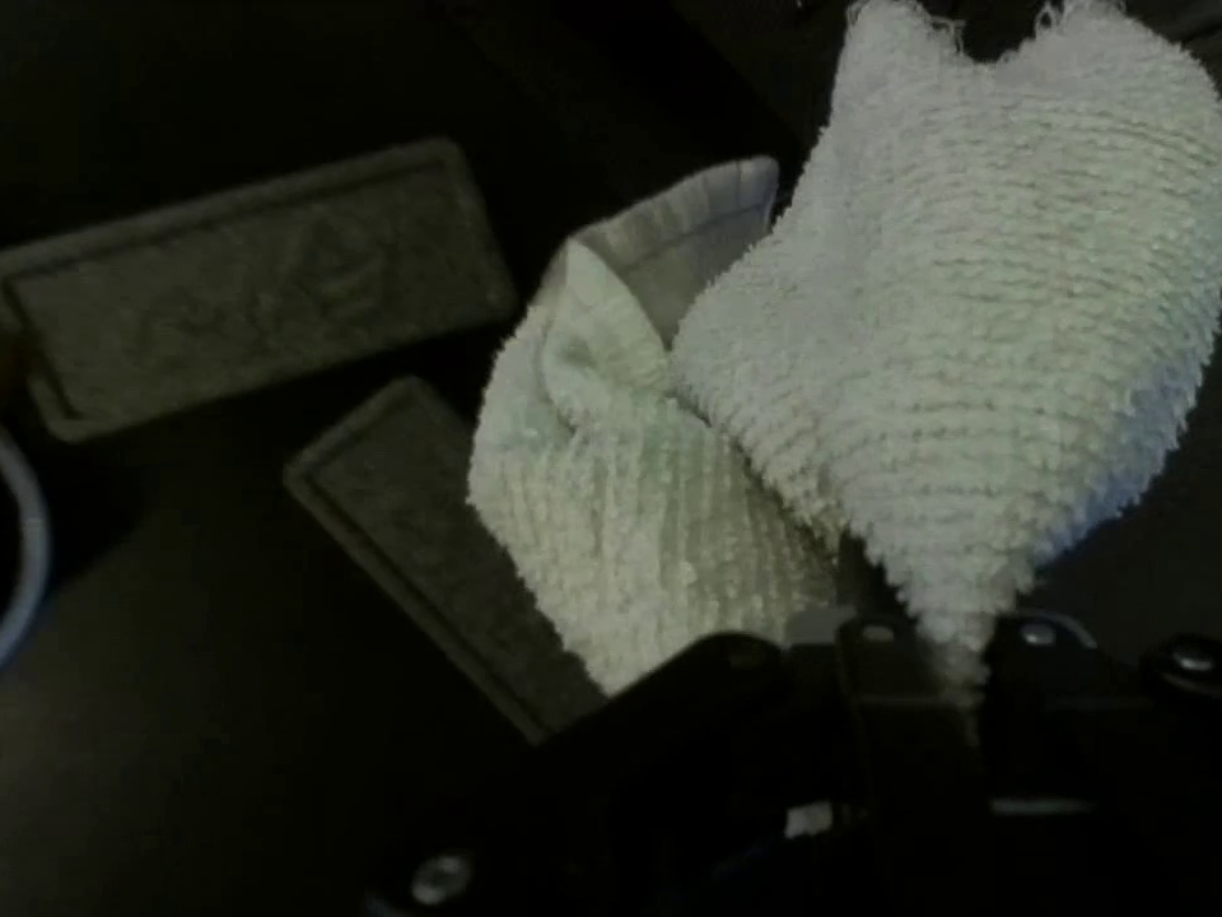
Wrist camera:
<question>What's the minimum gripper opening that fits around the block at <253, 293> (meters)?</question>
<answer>0.055 m</answer>
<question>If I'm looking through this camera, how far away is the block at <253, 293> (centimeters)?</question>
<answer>26.8 cm</answer>
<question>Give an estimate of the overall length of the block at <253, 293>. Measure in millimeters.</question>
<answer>129 mm</answer>
